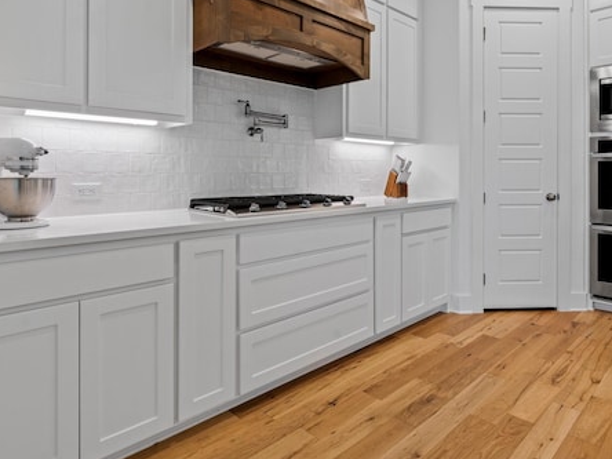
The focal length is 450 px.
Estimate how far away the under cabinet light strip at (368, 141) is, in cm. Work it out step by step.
Edge pixels: (341, 139), (394, 143)
True span ~ 40.1 cm
Span in the image = sqrt((394 - 341)**2 + (143 - 139)**2) = 53 px
Distance from the camera = focal length * true span / span in the image = 450 * 40.1 / 53 = 340.5 cm
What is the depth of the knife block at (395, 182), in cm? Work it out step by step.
Edge pixels: (393, 169), (393, 198)
True span ~ 21.6 cm
Span in the image = 198 - 169 = 29 px
Distance from the camera = focal length * true span / span in the image = 450 * 21.6 / 29 = 335.2 cm
